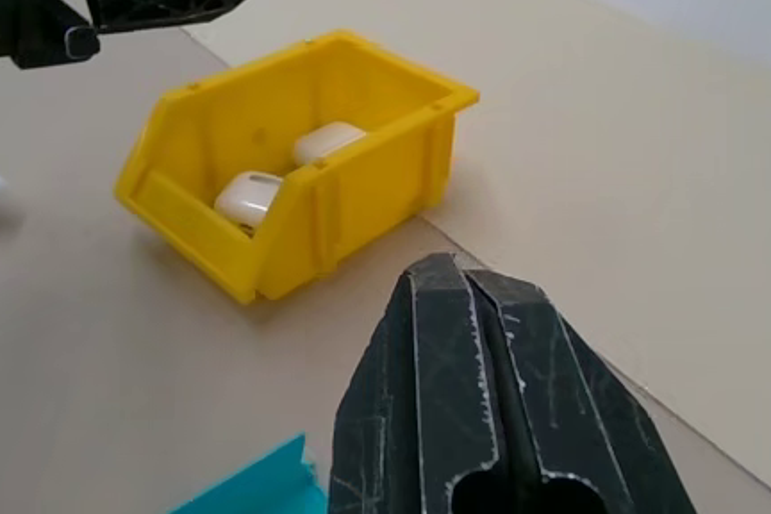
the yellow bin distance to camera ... 41.8 centimetres
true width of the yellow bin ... 17.7 centimetres
